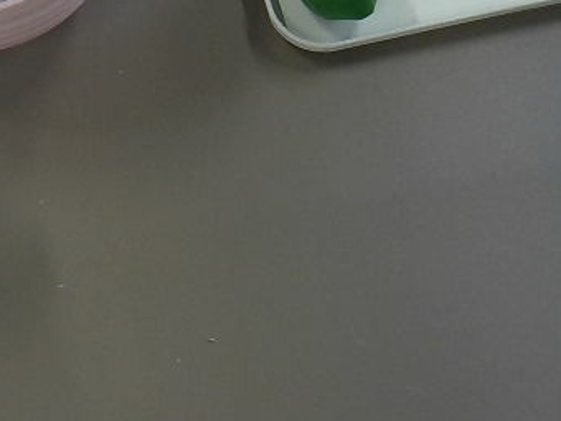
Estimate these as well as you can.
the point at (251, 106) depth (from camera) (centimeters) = 47
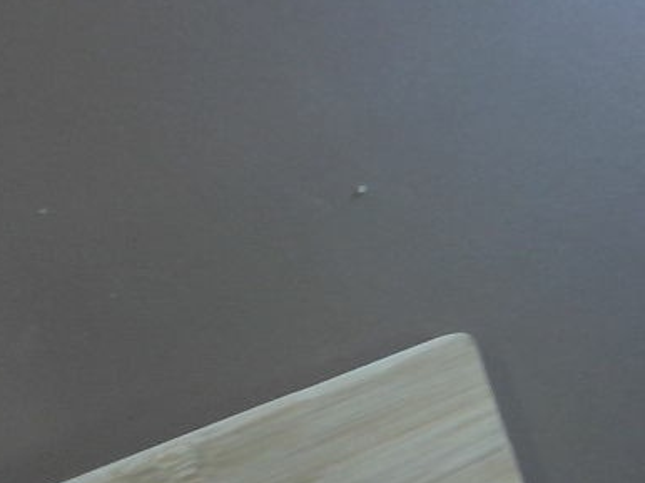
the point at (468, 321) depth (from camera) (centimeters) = 23
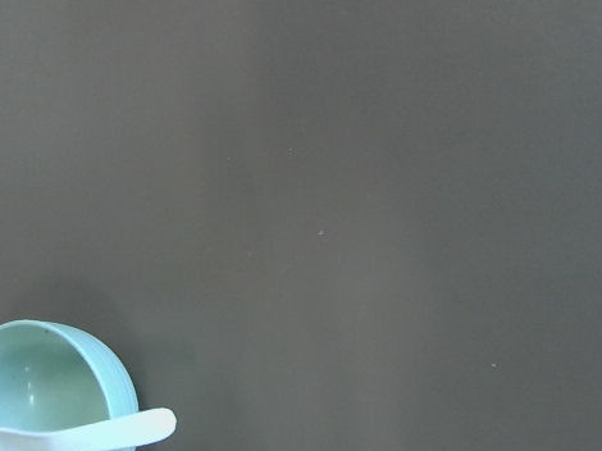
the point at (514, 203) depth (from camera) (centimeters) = 32
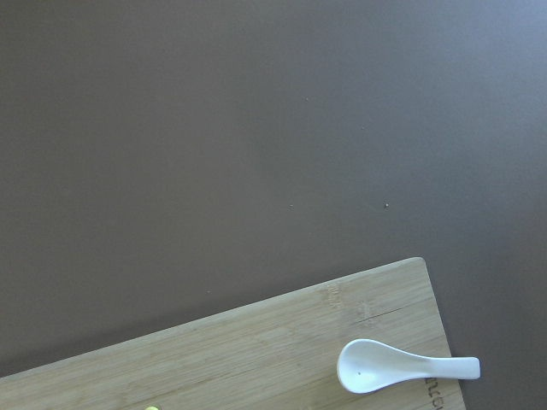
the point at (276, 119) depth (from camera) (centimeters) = 33
